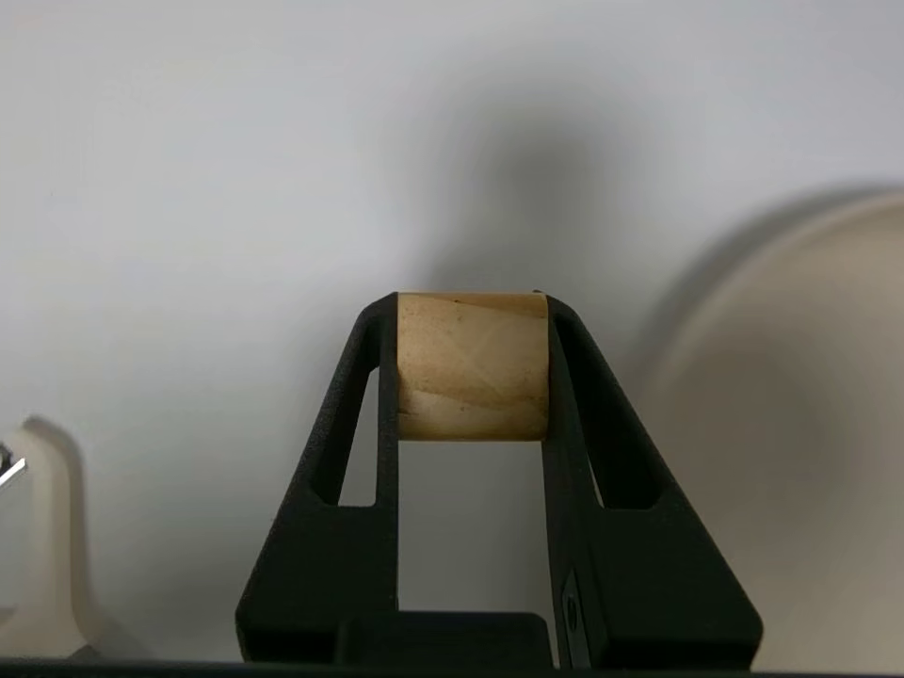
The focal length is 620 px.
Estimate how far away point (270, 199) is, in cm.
19.9
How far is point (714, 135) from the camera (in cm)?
22.9
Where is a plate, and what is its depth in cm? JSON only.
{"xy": [855, 414], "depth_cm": 21.1}
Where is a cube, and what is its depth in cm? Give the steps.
Pixel: (472, 365)
Opposite edges: (473, 295), (473, 441)
Apparent size = 441 - 295 = 146 px
Physical size ≈ 2.8 cm
Distance from the camera = focal length * physical size / apparent size = 620 * 2.8 / 146 = 11.9 cm
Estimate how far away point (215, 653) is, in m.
0.17
